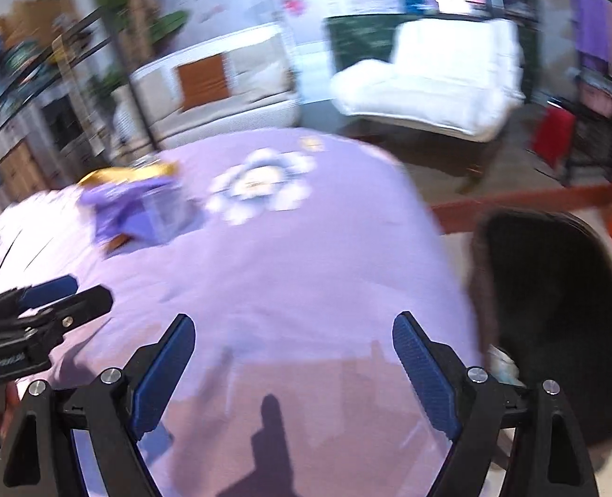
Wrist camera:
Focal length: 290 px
Question: How far back from the lens is the point at (157,309)? Reply in plain English.
Answer: The point at (157,309) sits about 23.6 centimetres away.

Question: Along the camera's depth axis, how much farther is the point at (303,2) than the point at (503,264)? Reply in plain English.
Answer: By about 141.8 centimetres.

Question: Does the point at (391,131) lie beyond 80 centimetres of the camera?
Answer: Yes.

Question: Find the distance between the point at (119,79) and the camera. Reply in plain English.
Answer: It's about 177.2 centimetres away.

Question: The point at (153,327) is how far from the point at (157,309)? Reply in plain English.
Answer: Around 2.3 centimetres.

Question: From this vantage point, how far off is the point at (275,247)? Reply in plain English.
Answer: Approximately 26.5 centimetres.

Question: How far is the point at (153,327) from me, looking through this camera? Reply in plain English.
Answer: I'd say 21.7 centimetres.

